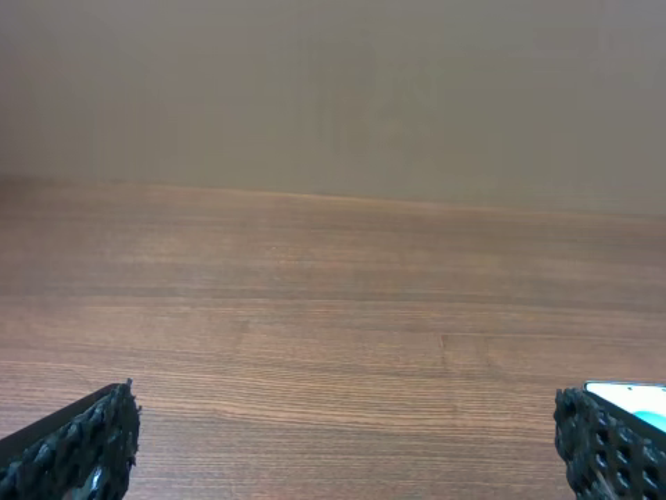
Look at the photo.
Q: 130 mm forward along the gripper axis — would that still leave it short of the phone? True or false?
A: true
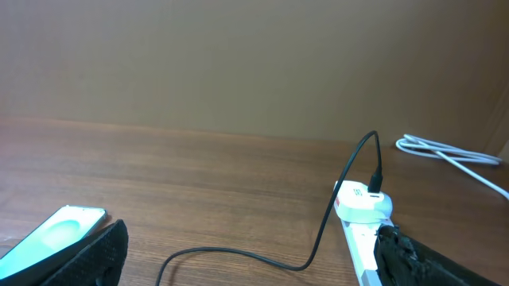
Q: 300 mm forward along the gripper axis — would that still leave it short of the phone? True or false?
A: false
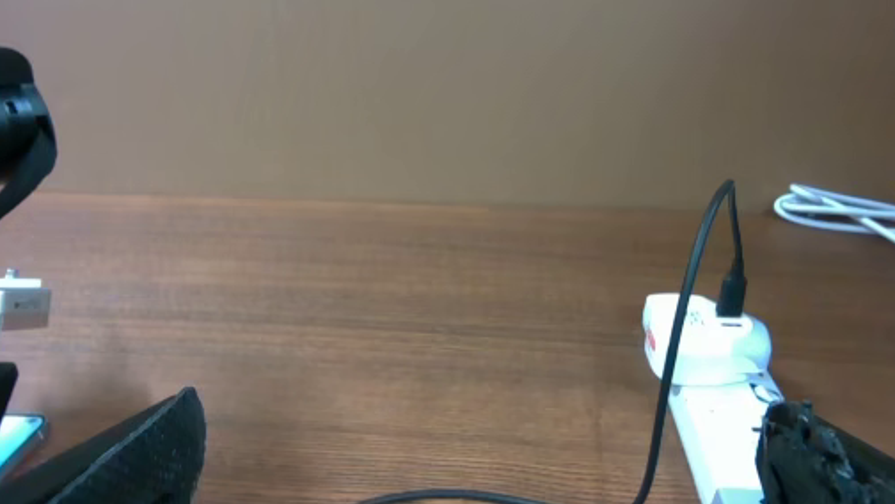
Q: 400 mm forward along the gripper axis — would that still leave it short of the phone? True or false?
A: false
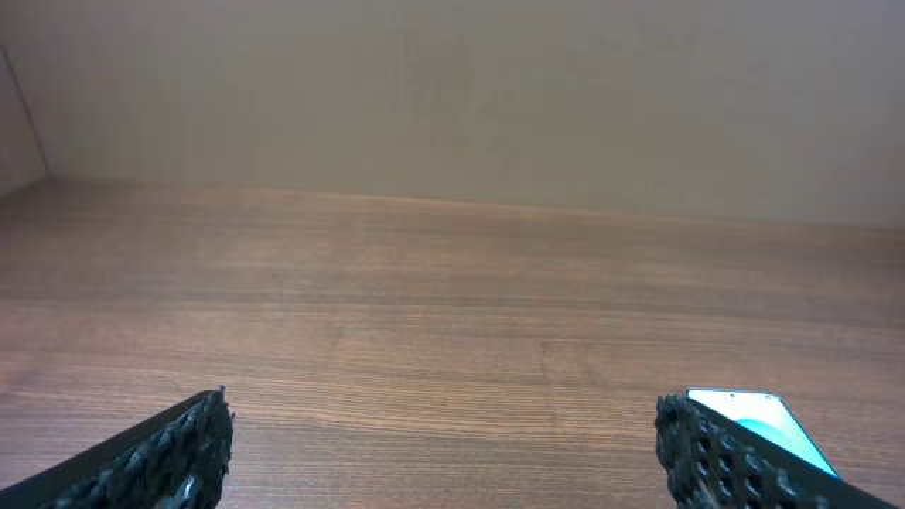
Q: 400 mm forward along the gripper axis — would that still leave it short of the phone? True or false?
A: false
